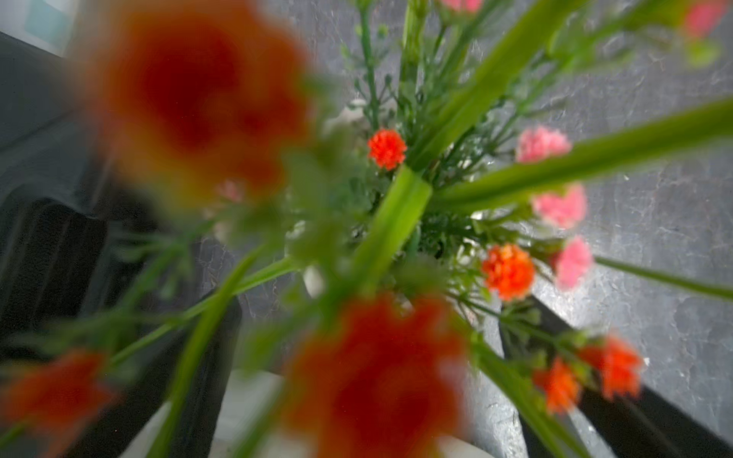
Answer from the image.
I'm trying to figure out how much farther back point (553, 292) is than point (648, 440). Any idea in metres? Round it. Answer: 0.12
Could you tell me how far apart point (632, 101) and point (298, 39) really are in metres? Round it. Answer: 0.28
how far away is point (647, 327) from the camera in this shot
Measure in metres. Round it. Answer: 0.16
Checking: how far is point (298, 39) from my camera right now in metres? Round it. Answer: 0.23
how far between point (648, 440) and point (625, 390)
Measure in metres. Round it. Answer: 0.01
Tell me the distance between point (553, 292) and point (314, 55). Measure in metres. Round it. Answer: 0.26
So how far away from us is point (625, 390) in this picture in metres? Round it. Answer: 0.06
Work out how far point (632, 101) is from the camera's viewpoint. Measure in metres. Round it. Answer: 0.19
